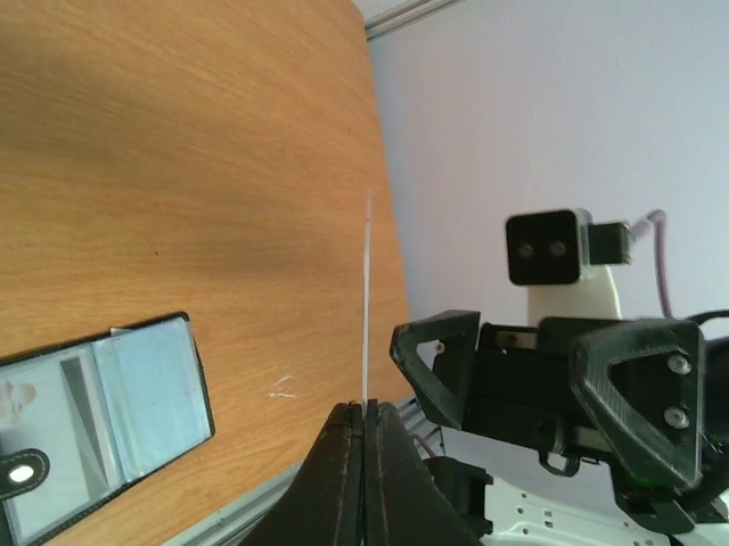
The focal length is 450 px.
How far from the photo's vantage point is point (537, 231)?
0.795 ft

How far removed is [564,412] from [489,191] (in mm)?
596

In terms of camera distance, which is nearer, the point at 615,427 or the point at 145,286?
the point at 615,427

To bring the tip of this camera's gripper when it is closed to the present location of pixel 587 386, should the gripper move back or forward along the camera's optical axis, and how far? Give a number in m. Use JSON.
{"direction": "forward", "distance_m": 0.047}

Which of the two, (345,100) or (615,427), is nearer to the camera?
(615,427)

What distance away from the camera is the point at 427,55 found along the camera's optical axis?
822 mm

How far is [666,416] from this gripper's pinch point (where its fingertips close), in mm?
143

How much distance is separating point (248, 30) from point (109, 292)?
355 millimetres

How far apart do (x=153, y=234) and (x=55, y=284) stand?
0.08 meters

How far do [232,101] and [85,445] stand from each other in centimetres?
34.2

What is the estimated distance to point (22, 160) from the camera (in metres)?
0.27

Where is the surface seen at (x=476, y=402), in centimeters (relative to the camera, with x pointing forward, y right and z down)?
(23.9, 6.2, 7.1)

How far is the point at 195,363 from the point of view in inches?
13.59

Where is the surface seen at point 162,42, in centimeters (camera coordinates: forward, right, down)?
(38.9, -17.5, -20.0)

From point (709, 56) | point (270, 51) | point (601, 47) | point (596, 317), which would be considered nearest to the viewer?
point (596, 317)

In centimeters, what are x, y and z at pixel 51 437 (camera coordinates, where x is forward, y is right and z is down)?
(25.2, -17.7, 9.6)

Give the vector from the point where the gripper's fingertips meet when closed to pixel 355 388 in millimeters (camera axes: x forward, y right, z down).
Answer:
(479, -7, 119)

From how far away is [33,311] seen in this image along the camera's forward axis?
10.32 inches

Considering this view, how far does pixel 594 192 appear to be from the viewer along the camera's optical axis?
0.69 m

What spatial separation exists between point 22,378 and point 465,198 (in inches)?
26.62

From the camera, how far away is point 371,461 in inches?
2.80

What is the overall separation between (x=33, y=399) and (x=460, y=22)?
83.6 centimetres

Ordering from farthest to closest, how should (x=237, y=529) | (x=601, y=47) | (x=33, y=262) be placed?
(x=601, y=47)
(x=237, y=529)
(x=33, y=262)

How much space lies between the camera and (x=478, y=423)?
0.23m

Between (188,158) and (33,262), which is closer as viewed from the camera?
(33,262)

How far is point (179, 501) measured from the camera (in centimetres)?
32.5

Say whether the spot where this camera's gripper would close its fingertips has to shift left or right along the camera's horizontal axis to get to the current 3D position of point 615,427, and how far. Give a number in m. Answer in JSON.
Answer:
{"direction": "right", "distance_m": 0.087}
